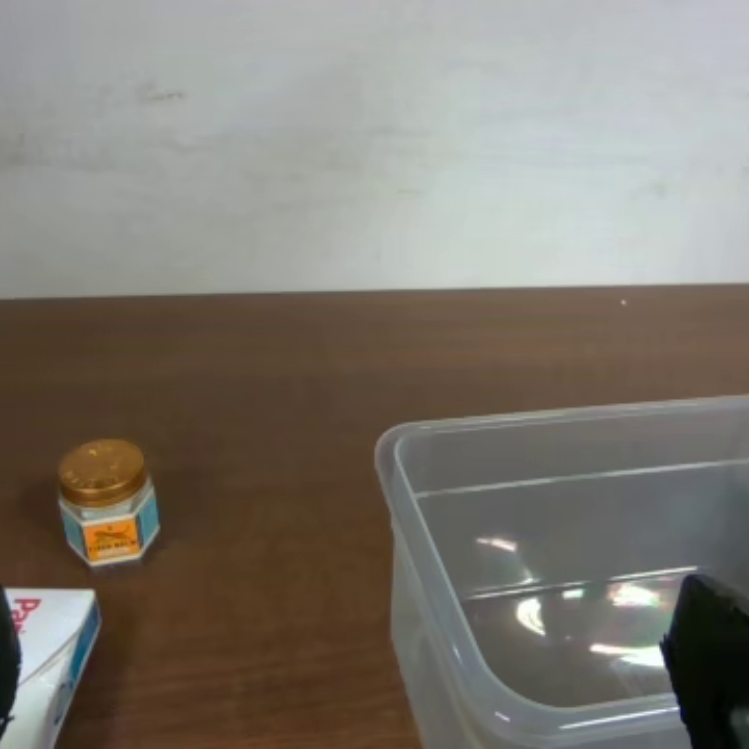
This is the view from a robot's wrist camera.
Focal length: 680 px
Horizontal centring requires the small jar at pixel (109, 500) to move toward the right.
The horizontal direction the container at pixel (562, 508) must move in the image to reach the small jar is left.
